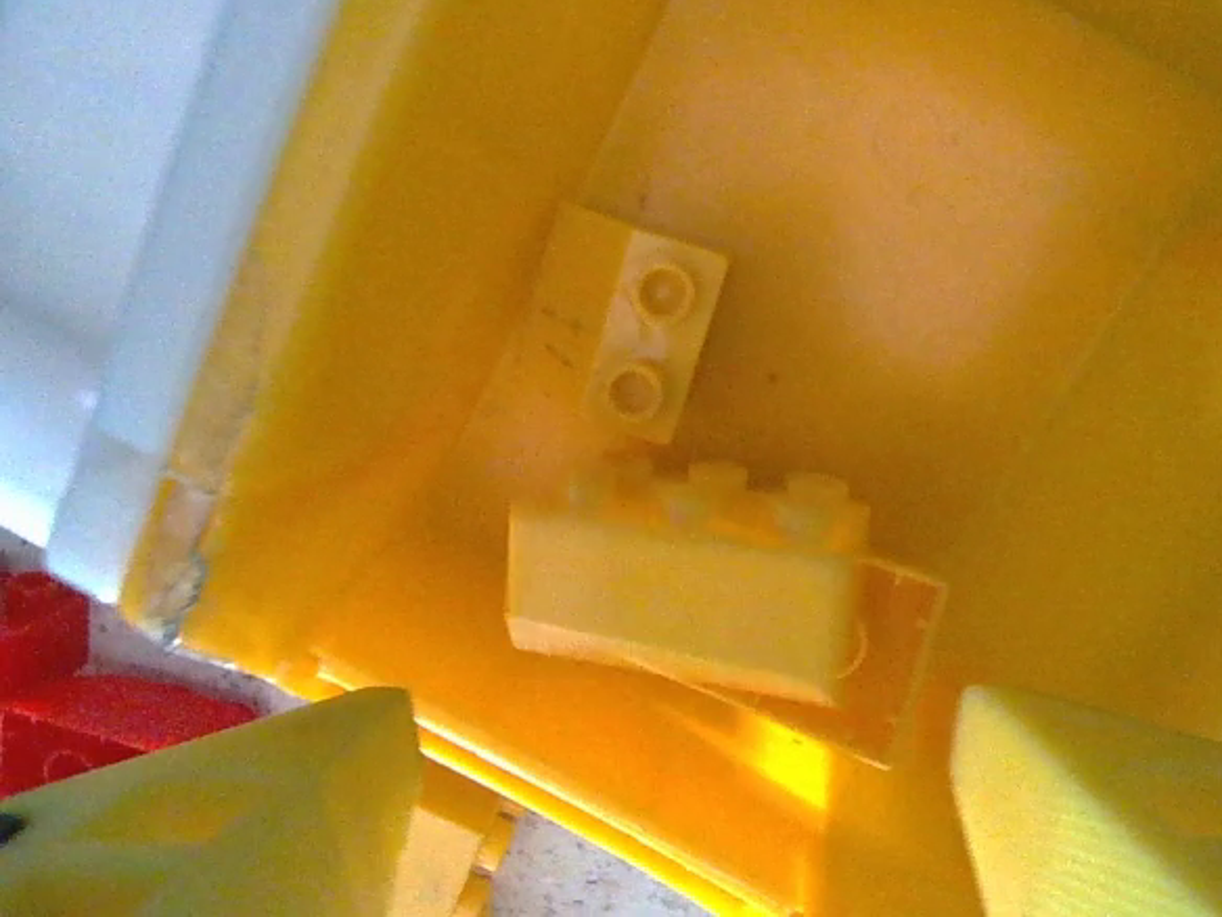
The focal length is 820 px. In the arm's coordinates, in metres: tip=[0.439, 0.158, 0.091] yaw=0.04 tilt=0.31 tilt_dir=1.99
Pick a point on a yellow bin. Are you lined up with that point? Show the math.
Yellow bin: at (335, 331)
Spot straight below the gripper: (705, 629)
Error right in the image ≈ -0.043 m
Error up in the image ≈ 0.045 m
Image right, in the arm's axes = (cos(yaw), sin(yaw)) = (cos(0.04), sin(0.04)) = (0.999, 0.040)
Image up, in the arm's axes = (-sin(yaw), cos(yaw)) = (-0.040, 0.999)
Move = error right × image right + error up × image up = -0.043 × (0.999, 0.040) + 0.045 × (-0.040, 0.999) = (-0.045, 0.043) m
New position = tip + move = (0.439, 0.158) + (-0.045, 0.043) = (0.394, 0.201) m
Length of the move = √((-0.045)² + 0.043²) = 0.062 m
Lined up (within 0.02 m)? 0.062 ≥ 0.02, so no
